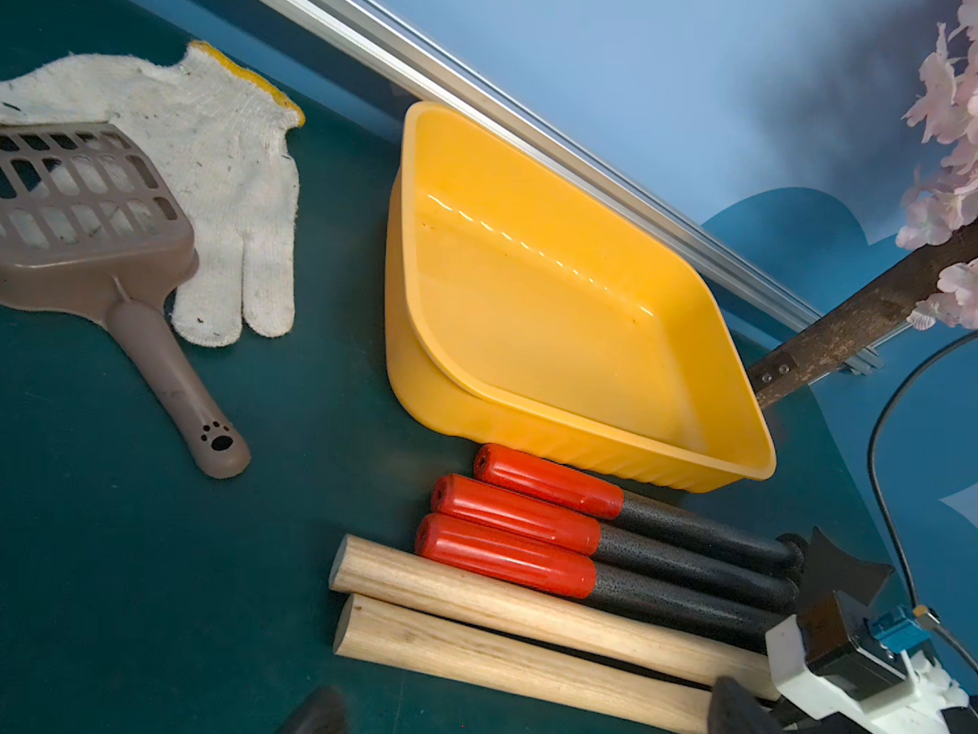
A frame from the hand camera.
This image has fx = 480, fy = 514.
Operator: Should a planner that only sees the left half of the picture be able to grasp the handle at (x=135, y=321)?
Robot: Yes
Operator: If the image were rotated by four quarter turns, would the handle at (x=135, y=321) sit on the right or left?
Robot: Left
